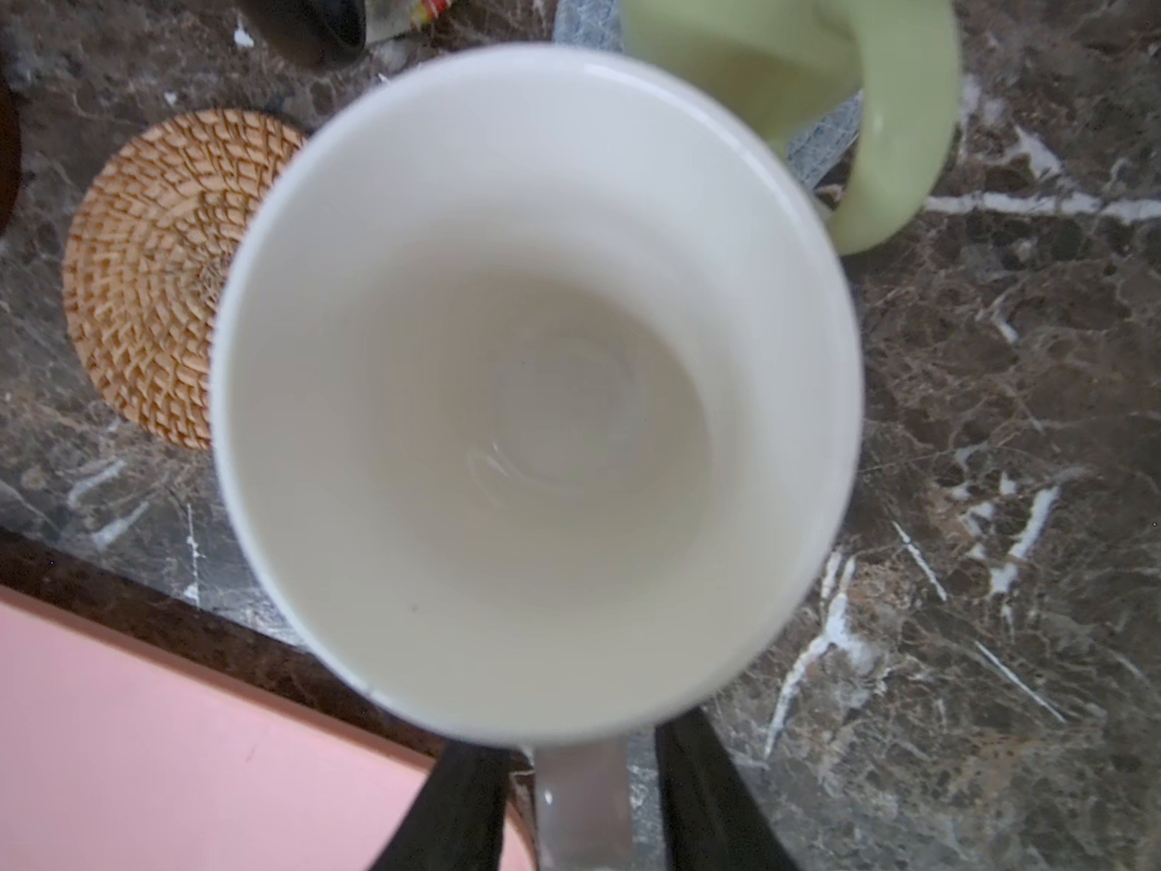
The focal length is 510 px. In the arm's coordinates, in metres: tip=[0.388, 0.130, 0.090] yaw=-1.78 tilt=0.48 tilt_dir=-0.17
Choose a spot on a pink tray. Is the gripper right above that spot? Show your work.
Pink tray: pixel (59, 752)
Going straight down, the gripper lands at: (578, 714)
Offset right in the picture ≈ -0.181 m
Offset up in the picture ≈ -0.053 m
Picture right, in the arm's axes = (cos(yaw), sin(yaw)) = (cos(-1.78), sin(-1.78)) = (-0.208, -0.978)
Picture up, in the arm's axes = (-sin(yaw), cos(yaw)) = (0.978, -0.208)
Move = offset right × picture right + offset up × picture up = -0.181 × (-0.208, -0.978) + (-0.053) × (0.978, -0.208) = (-0.014, 0.188) m
Target = tip + move = (0.388, 0.130) + (-0.014, 0.188) = (0.374, 0.318) m
Length of the move = √((-0.014)² + 0.188²) = 0.189 m
Lined up (within 0.02 m)? 0.189 ≥ 0.02, so no
